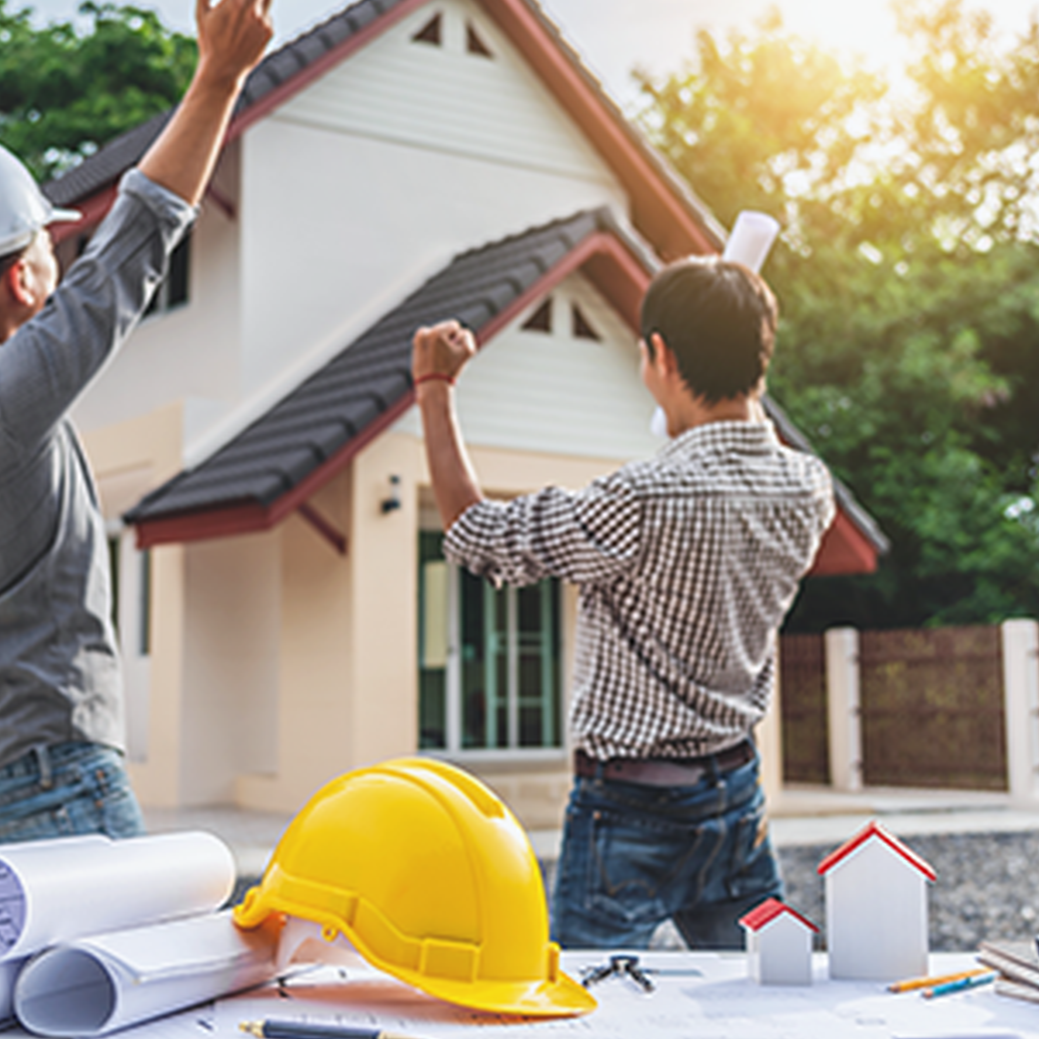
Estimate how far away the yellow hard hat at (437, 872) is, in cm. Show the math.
Edge pixels: (260, 880), (596, 1002)
Physical span ≈ 37.9 cm
Apparent span = √((596 − 260)² + (1002 − 880)²) = 357 px
Focal length ≈ 1550 px
Depth = focal length × physical span / apparent span = 1550 × 37.9 / 357 = 164.6 cm
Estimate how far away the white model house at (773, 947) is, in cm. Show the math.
Edge pixels: (774, 898), (774, 984)
Physical span ≈ 10.3 cm
Apparent span = 984 − 898 = 86 px
Depth = focal length × physical span / apparent span = 1550 × 10.3 / 86 = 185.6 cm
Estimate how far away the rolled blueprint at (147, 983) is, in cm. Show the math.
Edge pixels: (13, 1007), (279, 929)
Physical span ≈ 27.5 cm
Apparent span = √((279 − 13)² + (1007 − 929)²) = 277 px
Depth = focal length × physical span / apparent span = 1550 × 27.5 / 277 = 153.9 cm
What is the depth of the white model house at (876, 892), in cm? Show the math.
Edge pixels: (877, 822), (877, 981)
Physical span ≈ 19.5 cm
Apparent span = 981 − 822 = 159 px
Depth = focal length × physical span / apparent span = 1550 × 19.5 / 159 = 190.1 cm
